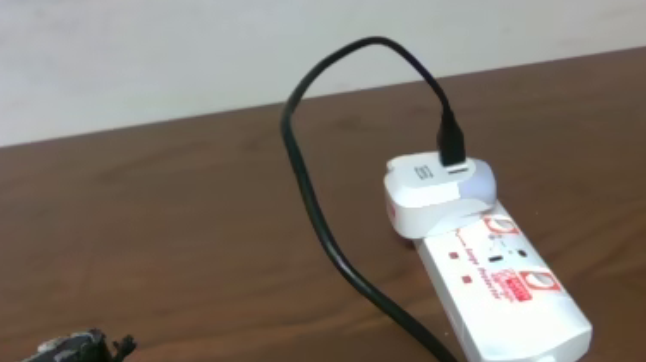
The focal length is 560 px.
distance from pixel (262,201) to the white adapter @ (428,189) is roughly 164 mm
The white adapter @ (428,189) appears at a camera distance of 336 mm.
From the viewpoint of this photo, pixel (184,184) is 497 mm away.
